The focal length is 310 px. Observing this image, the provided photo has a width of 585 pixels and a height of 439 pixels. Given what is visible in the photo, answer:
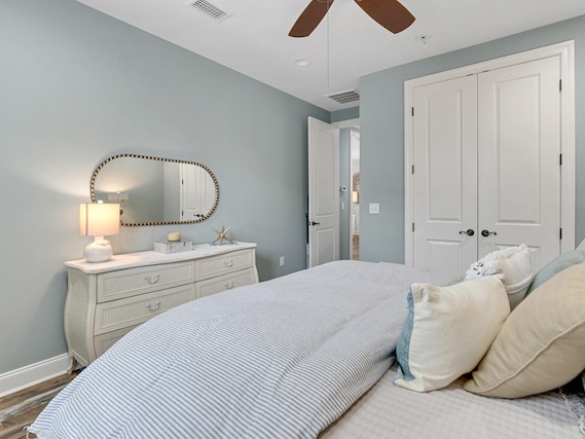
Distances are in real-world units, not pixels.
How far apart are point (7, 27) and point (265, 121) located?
236 centimetres

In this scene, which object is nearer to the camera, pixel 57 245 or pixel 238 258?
pixel 57 245

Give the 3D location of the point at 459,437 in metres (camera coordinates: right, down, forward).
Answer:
(0.36, 0.48, 0.66)

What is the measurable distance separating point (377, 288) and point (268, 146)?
279 cm

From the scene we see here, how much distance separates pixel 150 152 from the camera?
276 cm

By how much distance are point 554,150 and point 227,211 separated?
3107 mm

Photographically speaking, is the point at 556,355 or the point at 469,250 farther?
the point at 469,250

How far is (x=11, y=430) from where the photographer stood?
1.68 m

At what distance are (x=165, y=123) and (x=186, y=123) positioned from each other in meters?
0.22

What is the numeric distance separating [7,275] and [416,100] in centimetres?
370

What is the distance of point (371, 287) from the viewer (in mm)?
1551

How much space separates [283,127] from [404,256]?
2.26 m

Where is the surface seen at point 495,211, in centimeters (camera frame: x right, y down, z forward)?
(188, -8, 278)

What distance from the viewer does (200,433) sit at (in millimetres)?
663

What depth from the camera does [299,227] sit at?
14.4ft

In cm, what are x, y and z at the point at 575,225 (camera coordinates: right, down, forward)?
(232, 5, 243)

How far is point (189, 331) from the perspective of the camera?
1016 mm

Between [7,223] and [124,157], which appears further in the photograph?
[124,157]

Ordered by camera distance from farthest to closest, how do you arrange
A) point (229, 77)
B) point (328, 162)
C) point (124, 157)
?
1. point (328, 162)
2. point (229, 77)
3. point (124, 157)

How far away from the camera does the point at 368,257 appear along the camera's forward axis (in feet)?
11.6

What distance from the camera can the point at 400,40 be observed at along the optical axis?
2779 millimetres

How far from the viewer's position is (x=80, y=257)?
236 centimetres

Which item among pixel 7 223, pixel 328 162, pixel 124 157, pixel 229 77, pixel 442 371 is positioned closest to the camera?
pixel 442 371
